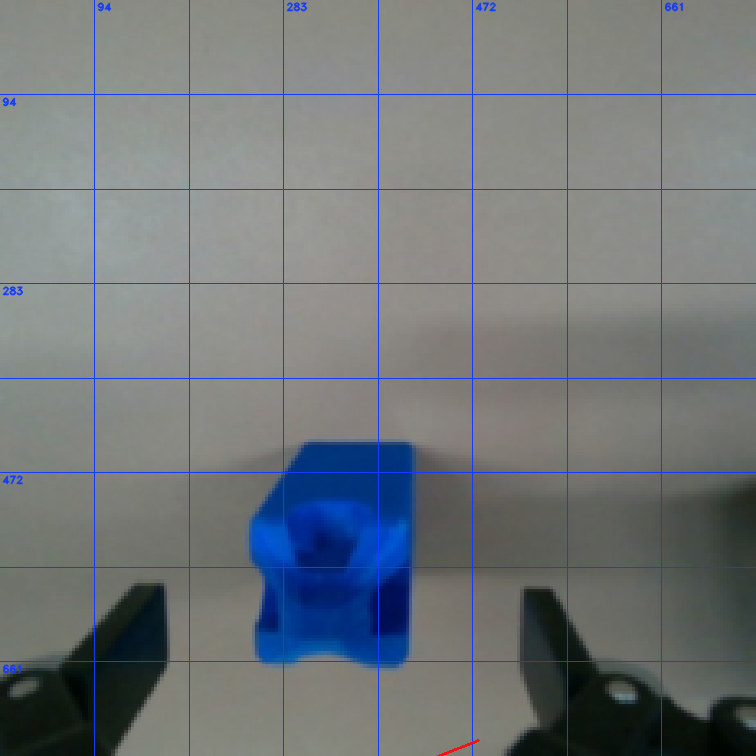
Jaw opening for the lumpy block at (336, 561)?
4.6 cm
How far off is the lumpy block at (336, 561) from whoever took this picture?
16.9 cm
